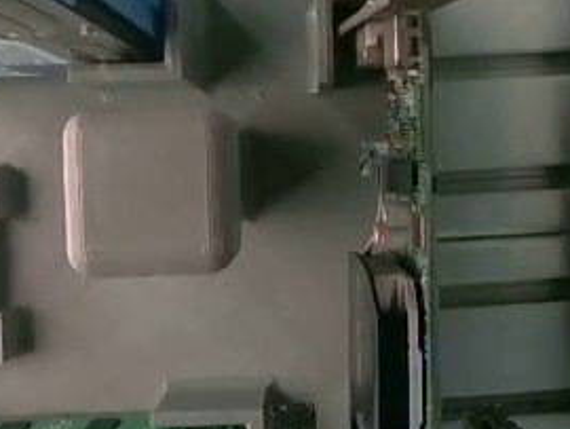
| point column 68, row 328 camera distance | 29.1 centimeters |
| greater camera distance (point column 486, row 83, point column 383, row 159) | Point column 486, row 83 |
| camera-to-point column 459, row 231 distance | 28.7 centimeters |
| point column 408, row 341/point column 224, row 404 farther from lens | Point column 224, row 404 |
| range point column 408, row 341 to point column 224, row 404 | 8.8 centimeters |
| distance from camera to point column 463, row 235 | 28.7 centimeters |
